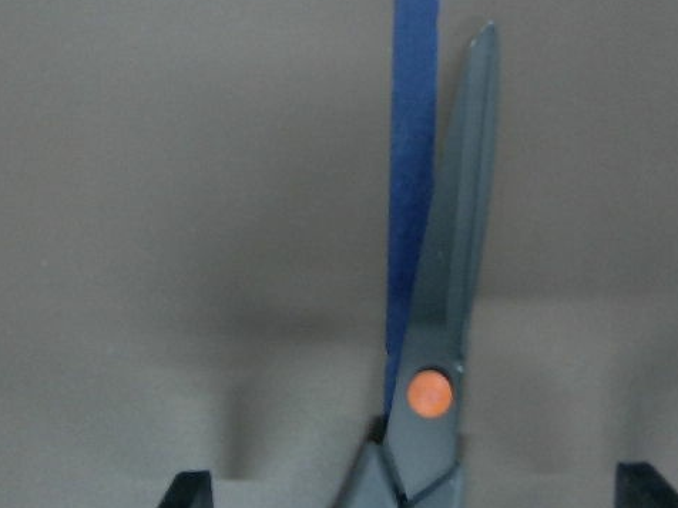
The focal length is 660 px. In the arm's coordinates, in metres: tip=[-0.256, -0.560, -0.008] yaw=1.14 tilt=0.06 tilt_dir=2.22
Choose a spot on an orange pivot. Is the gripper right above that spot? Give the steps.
Orange pivot: at (428, 393)
Going straight down, the gripper lands at: (409, 480)
Error right in the image ≈ 0.004 m
Error up in the image ≈ 0.026 m
Image right, in the arm's axes = (cos(yaw), sin(yaw)) = (cos(1.14), sin(1.14)) = (0.418, 0.909)
Image up, in the arm's axes = (-sin(yaw), cos(yaw)) = (-0.909, 0.418)
Move = error right * image right + error up * image up = 0.004 * (0.418, 0.909) + 0.026 * (-0.909, 0.418) = (-0.022, 0.015) m
New position = tip + move = (-0.256, -0.560) + (-0.022, 0.015) = (-0.278, -0.545) m
Length of the move = sqrt((-0.022)^2 + 0.015^2) = 0.027 m
Lined up (within 0.02 m)? 0.027 >= 0.02, so no
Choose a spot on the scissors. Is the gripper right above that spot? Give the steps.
Scissors: at (450, 255)
Going straight down, the gripper lands at: (409, 480)
Error right in the image ≈ 0.009 m
Error up in the image ≈ 0.056 m
Image right, in the arm's axes = (cos(yaw), sin(yaw)) = (cos(1.14), sin(1.14)) = (0.418, 0.909)
Image up, in the arm's axes = (-sin(yaw), cos(yaw)) = (-0.909, 0.418)
Move = error right * image right + error up * image up = 0.009 * (0.418, 0.909) + 0.056 * (-0.909, 0.418) = (-0.047, 0.032) m
New position = tip + move = (-0.256, -0.560) + (-0.047, 0.032) = (-0.303, -0.528) m
Length of the move = sqrt((-0.047)^2 + 0.032^2) = 0.057 m
Lined up (within 0.02 m)? 0.057 >= 0.02, so no
